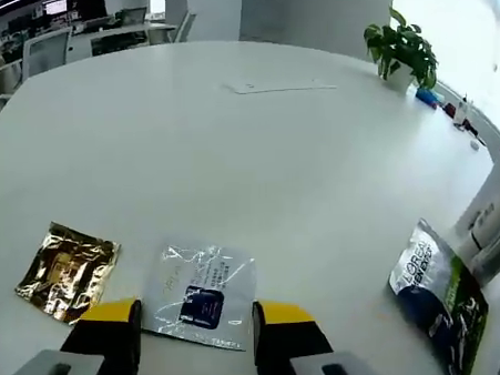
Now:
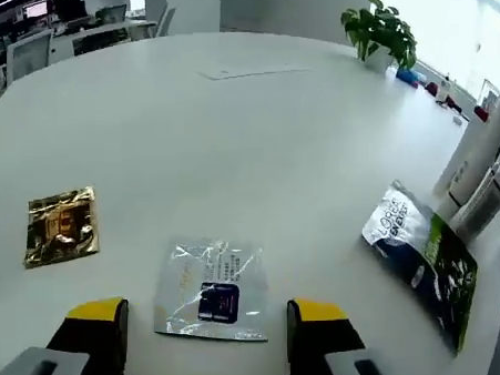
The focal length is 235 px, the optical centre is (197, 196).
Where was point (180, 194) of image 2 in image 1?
[197, 231]
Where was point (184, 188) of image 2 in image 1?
[202, 223]
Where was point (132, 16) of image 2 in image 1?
[152, 19]
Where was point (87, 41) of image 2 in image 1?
[105, 42]
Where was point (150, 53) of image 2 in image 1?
[168, 60]
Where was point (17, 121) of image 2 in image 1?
[24, 123]
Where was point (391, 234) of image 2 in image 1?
[416, 281]
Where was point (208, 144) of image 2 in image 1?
[230, 171]
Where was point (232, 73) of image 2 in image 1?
[255, 87]
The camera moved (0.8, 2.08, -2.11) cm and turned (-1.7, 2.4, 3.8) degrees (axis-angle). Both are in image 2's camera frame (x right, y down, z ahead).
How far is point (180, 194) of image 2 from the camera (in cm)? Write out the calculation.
In image 1: (197, 231)
Lens distortion: small
Without the rotation = (197, 231) rotated by (1.7, -2.4, -3.8) degrees = (189, 224)
Disparity in y = 224 - 194 = 30 px
Pixels from centre = 224 - 196 = 28 px
Depth = (focal length × move down - pixels from centre × move ahead) / disparity = (235 × 2.08 - 28 × (-2.11)) / 30 = (488.8 - (-59.08)) / 30 = 547.88 / 30 = 18.3 cm
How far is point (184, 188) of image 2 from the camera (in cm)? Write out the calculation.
In image 1: (202, 223)
Lens distortion: small
Without the rotation = (202, 223) rotated by (1.7, -2.4, -3.8) degrees = (194, 216)
Disparity in y = 216 - 188 = 28 px
Pixels from centre = 216 - 196 = 20 px
Depth = (focal length × move down - pixels from centre × move ahead) / disparity = (235 × 2.08 - 20 × (-2.11)) / 28 = (488.8 - (-42.2)) / 28 = 531 / 28 = 19.0 cm
